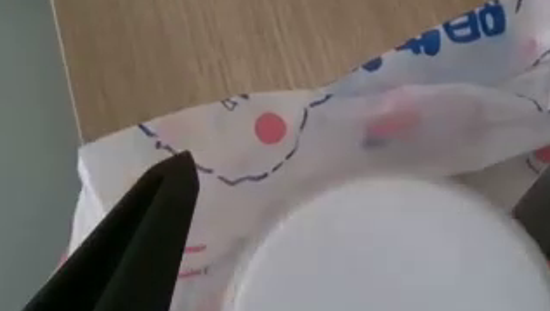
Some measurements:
depth from camera for the bag at 337,120
Use inches. Reply in plain English. The depth is 8.6 in.
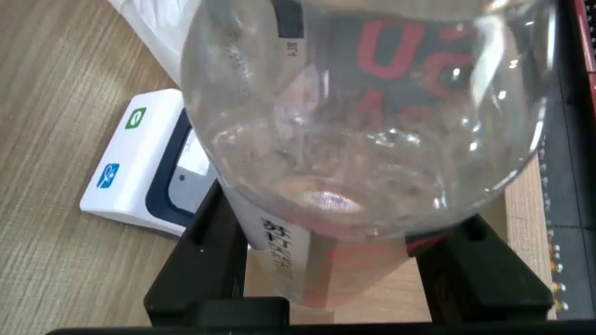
depth from camera for pixel 110,29
Use inches. Reply in plain English. The depth is 9.2 in.
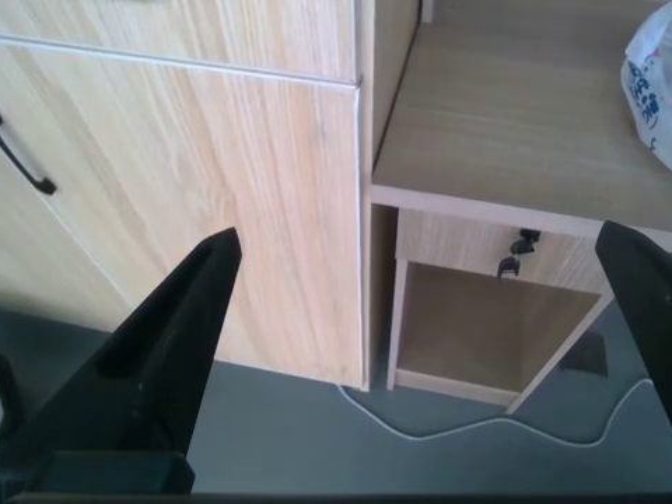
depth from camera for the tabletop at 514,126
Use inches. Reply in plain English. The depth is 20.8 in.
